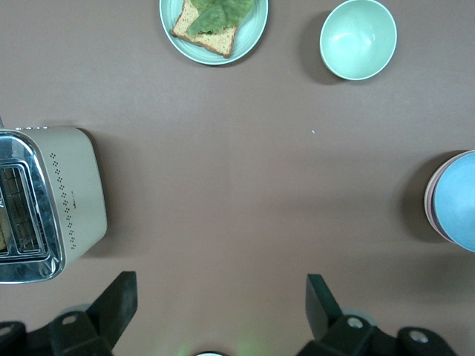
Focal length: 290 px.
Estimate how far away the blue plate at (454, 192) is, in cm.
58.4
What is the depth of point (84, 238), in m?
0.531
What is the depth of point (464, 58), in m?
0.559
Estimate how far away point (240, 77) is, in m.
0.570
